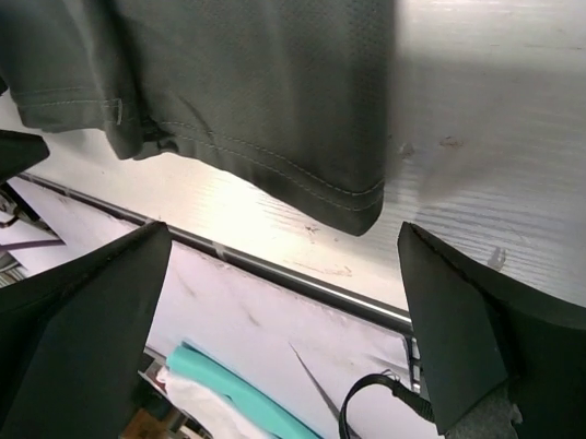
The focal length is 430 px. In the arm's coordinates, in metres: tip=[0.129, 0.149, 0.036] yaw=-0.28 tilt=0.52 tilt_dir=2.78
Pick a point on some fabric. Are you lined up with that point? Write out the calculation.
Fabric: pixel (222, 40)
Where the gripper would land: (303, 204)
Error right in the picture: about -0.038 m
Error up in the picture: about 0.048 m
Picture right, in the arm's axes = (cos(yaw), sin(yaw)) = (cos(-0.28), sin(-0.28)) = (0.961, -0.276)
Picture up, in the arm's axes = (-sin(yaw), cos(yaw)) = (0.276, 0.961)
Move = error right * picture right + error up * picture up = -0.038 * (0.961, -0.276) + 0.048 * (0.276, 0.961) = (-0.023, 0.057) m
New position = tip + move = (0.129, 0.149) + (-0.023, 0.057) = (0.106, 0.206) m
Length of the move = sqrt((-0.023)^2 + 0.057^2) = 0.061 m
Lined up (within 0.02 m)? 0.061 >= 0.02, so no
